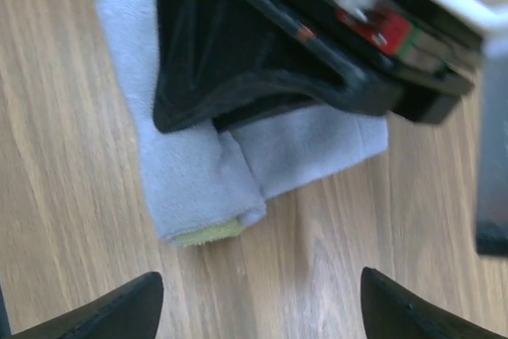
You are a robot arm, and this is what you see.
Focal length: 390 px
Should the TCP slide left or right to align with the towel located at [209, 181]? left
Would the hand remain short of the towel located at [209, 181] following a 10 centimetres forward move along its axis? no
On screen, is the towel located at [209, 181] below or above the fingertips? above
